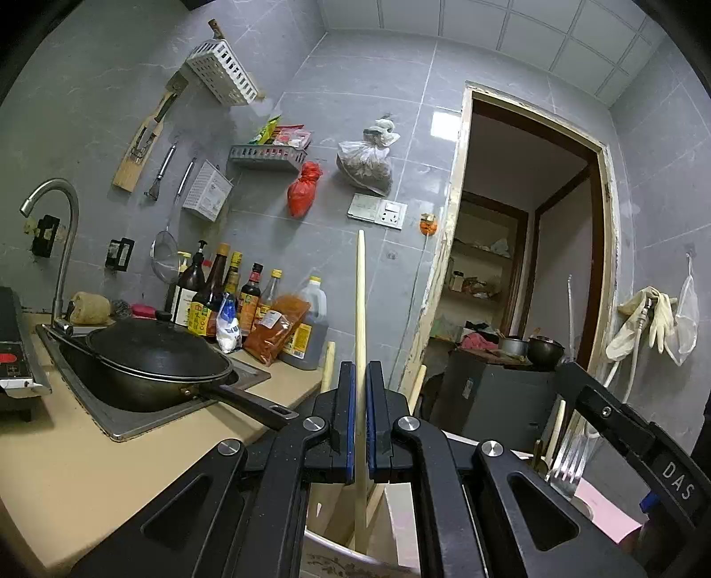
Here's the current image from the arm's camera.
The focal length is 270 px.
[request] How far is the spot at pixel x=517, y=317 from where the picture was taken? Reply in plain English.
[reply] It's roughly 1818 mm from the lens.
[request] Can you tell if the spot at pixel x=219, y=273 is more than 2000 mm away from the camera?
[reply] no
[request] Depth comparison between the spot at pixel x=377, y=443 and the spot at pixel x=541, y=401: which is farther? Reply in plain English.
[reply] The more distant is the spot at pixel x=541, y=401.
